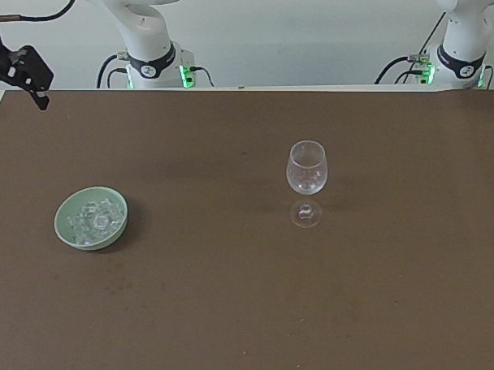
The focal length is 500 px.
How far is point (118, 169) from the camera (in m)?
1.09
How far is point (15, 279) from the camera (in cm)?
93.9
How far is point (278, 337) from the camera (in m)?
0.88
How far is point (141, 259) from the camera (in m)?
0.97
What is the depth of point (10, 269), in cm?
95.0
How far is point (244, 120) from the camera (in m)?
1.19
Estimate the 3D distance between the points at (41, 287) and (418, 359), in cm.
70.0
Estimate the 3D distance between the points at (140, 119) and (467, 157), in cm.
76.8
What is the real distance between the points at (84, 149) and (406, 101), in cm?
76.9
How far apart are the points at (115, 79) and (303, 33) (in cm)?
73.1
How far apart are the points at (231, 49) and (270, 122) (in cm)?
83.6
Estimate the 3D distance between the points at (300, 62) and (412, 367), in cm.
138.3
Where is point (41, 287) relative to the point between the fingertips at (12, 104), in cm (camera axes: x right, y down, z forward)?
-6.8, 30.8, 20.3
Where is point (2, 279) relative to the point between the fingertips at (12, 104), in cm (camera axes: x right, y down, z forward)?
-14.5, 29.5, 21.3
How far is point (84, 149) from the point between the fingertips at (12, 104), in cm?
40.7
